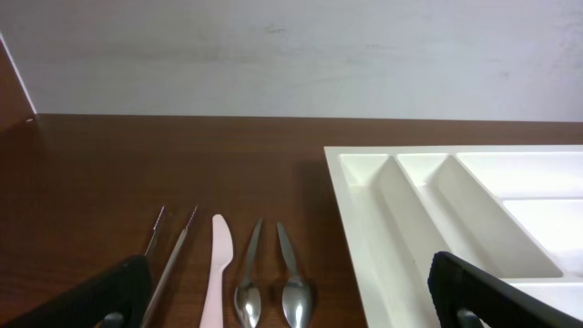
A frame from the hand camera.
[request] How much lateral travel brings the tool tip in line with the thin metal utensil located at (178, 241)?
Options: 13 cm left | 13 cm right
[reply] 13 cm left
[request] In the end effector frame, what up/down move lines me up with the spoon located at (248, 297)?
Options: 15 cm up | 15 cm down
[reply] 15 cm down
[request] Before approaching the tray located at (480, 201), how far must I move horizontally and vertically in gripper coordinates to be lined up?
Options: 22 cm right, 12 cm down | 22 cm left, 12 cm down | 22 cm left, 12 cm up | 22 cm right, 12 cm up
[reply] 22 cm right, 12 cm down
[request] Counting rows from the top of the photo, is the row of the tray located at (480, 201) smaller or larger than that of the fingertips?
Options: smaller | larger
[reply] smaller
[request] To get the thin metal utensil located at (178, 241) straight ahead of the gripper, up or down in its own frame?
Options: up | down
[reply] down
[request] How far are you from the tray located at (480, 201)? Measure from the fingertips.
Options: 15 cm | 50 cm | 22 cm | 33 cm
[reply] 33 cm
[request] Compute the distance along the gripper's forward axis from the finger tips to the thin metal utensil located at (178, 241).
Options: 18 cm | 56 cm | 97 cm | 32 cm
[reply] 18 cm
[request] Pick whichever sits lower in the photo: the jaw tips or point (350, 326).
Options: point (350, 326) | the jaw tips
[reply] point (350, 326)
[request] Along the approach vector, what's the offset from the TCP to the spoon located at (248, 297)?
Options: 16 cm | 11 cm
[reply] 11 cm
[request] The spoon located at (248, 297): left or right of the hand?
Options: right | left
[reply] left
